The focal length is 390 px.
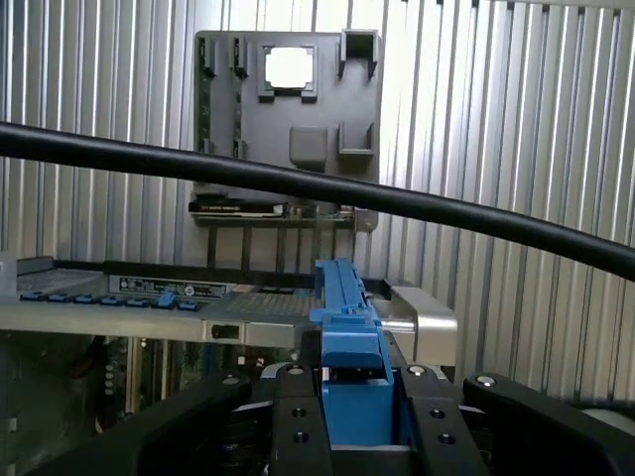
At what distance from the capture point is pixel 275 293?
398 millimetres

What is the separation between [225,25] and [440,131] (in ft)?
0.884

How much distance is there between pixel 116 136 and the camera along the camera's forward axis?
17.41 inches

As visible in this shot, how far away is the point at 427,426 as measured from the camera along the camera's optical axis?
0.272 feet

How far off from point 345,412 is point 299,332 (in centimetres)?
17.3

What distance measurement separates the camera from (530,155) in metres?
0.446

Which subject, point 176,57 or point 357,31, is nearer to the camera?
point 357,31

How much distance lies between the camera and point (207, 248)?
448 mm

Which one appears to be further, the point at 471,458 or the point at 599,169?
the point at 599,169

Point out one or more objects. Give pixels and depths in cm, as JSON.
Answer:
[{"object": "disk", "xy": [344, 316], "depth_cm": 13.6}]

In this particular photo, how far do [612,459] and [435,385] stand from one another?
40 millimetres

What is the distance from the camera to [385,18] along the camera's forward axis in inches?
17.21

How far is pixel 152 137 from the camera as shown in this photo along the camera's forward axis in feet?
1.449

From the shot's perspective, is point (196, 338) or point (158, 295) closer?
point (196, 338)

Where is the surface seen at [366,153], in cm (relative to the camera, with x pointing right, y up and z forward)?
(5.0, 9.1, 39.9)

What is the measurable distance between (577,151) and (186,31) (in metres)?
0.468

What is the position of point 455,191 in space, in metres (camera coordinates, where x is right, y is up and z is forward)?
(0.159, 0.058, 0.447)

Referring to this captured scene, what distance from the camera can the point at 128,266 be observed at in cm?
43.1
